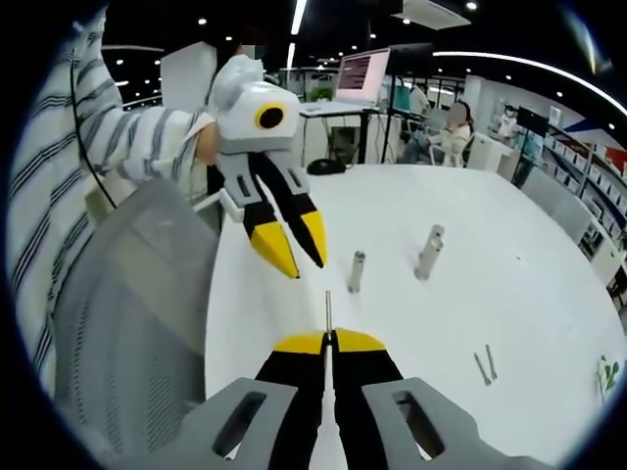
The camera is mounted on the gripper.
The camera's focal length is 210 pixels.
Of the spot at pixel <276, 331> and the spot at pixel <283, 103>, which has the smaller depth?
the spot at pixel <283, 103>
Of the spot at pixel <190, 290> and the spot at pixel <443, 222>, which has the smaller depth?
the spot at pixel <190, 290>
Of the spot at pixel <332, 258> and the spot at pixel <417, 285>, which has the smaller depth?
the spot at pixel <417, 285>
